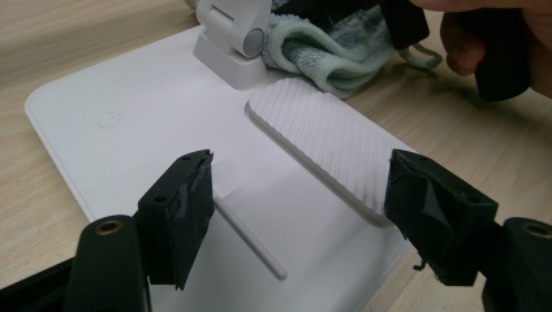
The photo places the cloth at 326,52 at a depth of 14.8 cm.
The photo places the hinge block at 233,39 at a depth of 13.6 cm.
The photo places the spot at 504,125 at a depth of 17.0 cm.
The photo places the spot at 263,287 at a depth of 9.6 cm.
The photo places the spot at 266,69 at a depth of 15.8 cm.
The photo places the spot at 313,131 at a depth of 13.5 cm.
